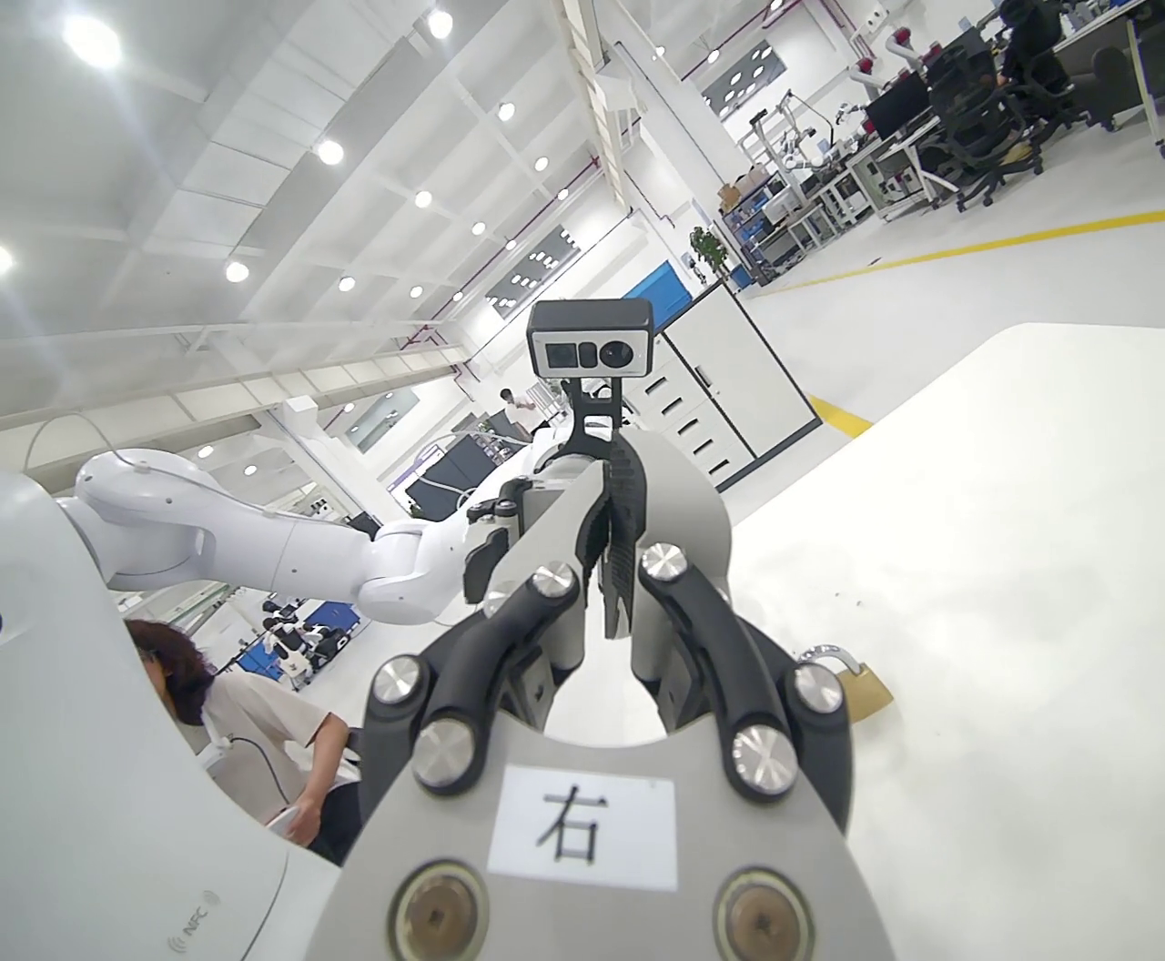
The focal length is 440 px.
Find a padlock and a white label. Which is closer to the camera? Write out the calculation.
Padlock: at (867, 695), depth ~ 26.8 cm
White label: at (564, 825), depth ~ 5.1 cm
Comparison: 5.1 < 26.8
Closer: white label
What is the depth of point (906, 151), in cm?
396.8
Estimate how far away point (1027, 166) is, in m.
3.06
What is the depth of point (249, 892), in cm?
26.1
